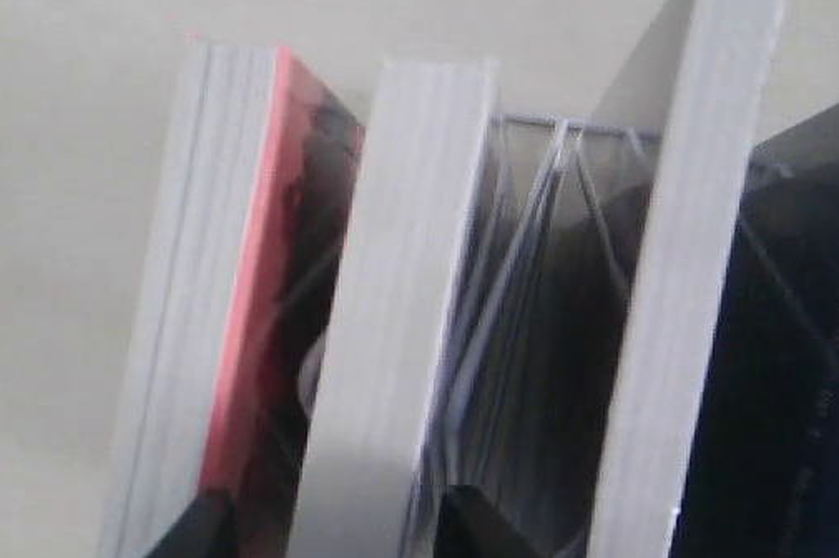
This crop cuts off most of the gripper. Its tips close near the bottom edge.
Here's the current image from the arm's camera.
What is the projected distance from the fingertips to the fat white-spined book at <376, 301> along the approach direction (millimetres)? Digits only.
14
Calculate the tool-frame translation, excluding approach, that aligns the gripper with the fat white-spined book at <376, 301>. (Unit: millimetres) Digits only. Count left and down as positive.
[-6, -34]
